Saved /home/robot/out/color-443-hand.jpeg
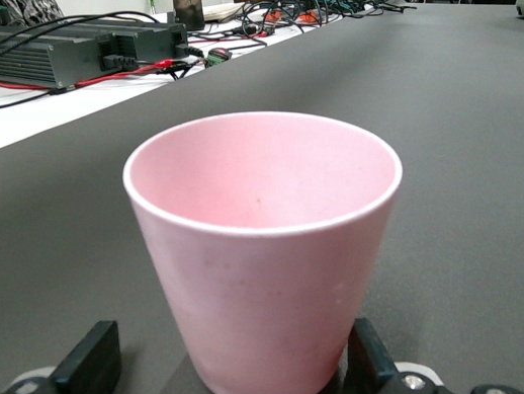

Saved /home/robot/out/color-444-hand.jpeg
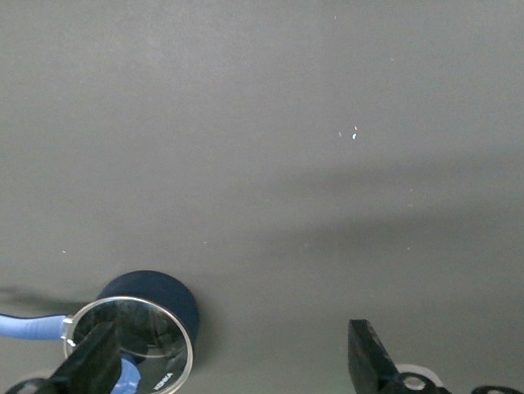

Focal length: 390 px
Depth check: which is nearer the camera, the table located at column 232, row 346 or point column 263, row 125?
point column 263, row 125
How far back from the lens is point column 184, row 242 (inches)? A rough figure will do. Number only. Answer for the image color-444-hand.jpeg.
22
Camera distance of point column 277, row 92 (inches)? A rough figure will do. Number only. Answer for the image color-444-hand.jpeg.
20
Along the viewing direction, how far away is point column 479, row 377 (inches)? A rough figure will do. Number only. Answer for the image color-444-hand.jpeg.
25
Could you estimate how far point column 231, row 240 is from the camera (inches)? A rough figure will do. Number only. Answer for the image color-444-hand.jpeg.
22
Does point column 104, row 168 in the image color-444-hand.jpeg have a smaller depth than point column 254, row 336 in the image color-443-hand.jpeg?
no
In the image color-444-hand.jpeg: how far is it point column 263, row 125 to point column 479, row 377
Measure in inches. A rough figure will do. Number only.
21
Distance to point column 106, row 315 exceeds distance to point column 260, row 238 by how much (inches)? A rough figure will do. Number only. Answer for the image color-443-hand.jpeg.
4
